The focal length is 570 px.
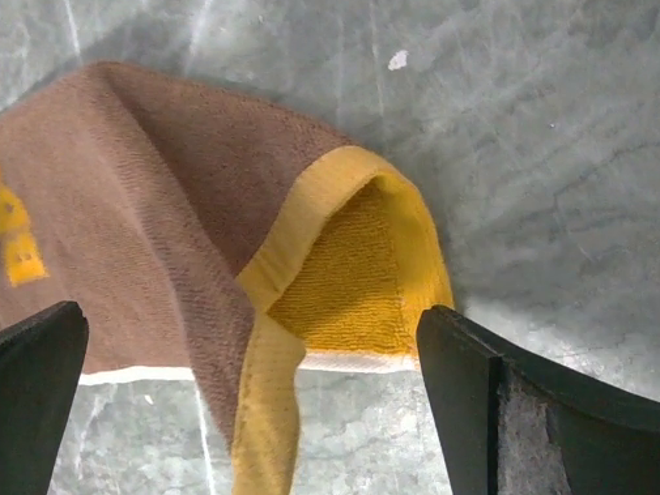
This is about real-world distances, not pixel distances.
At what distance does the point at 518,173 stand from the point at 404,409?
8.4 cm

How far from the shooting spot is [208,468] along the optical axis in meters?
0.251

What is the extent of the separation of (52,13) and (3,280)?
141 mm

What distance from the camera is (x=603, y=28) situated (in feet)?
0.412

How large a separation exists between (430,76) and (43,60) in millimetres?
165

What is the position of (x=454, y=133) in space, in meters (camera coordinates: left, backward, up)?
(-0.031, -0.148, 0.029)

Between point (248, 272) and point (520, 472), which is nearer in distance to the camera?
point (520, 472)

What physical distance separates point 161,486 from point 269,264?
17.4cm

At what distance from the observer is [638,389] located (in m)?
0.146

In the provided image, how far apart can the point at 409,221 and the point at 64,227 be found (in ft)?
0.516

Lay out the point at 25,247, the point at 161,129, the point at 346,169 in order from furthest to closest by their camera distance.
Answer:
the point at 25,247, the point at 161,129, the point at 346,169

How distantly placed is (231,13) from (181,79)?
29 millimetres

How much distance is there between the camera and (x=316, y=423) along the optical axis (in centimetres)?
20.6

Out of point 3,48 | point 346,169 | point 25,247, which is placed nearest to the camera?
point 346,169

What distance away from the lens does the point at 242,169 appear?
0.173 metres

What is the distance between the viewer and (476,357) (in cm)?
10.8

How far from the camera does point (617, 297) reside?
14.1 cm

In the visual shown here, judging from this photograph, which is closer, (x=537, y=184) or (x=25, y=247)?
(x=537, y=184)

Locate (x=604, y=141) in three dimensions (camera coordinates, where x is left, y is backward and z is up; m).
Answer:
(-0.060, -0.132, 0.024)

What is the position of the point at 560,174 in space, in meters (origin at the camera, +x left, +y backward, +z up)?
(-0.054, -0.139, 0.017)

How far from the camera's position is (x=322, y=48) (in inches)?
6.24

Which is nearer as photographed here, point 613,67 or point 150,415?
point 613,67

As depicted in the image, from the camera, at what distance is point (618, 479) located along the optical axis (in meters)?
0.066
